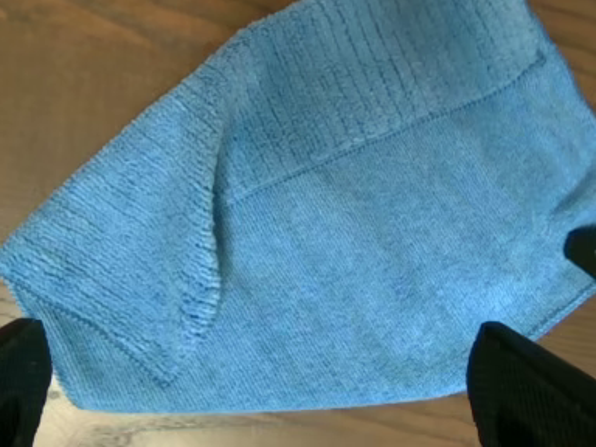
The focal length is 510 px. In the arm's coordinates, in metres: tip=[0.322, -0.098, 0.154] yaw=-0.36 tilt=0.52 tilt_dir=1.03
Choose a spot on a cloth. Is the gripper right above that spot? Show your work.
Cloth: at (267, 266)
Spot straight below the gripper: (221, 252)
Error right in the image ≈ 0.024 m
Error up in the image ≈ -0.007 m
Image right, in the arm's axes = (cos(yaw), sin(yaw)) = (cos(-0.36), sin(-0.36)) = (0.936, -0.352)
Image up, in the arm's axes = (-sin(yaw), cos(yaw)) = (0.352, 0.936)
Move = error right * image right + error up * image up = 0.024 * (0.936, -0.352) + (-0.007) * (0.352, 0.936) = (0.020, -0.015) m
New position = tip + move = (0.322, -0.098) + (0.020, -0.015) = (0.342, -0.113) m
Distance to move = sqrt(0.020^2 + (-0.015)^2) = 0.025 m
Lined up (within 0.02 m)? 0.025 >= 0.02, so no
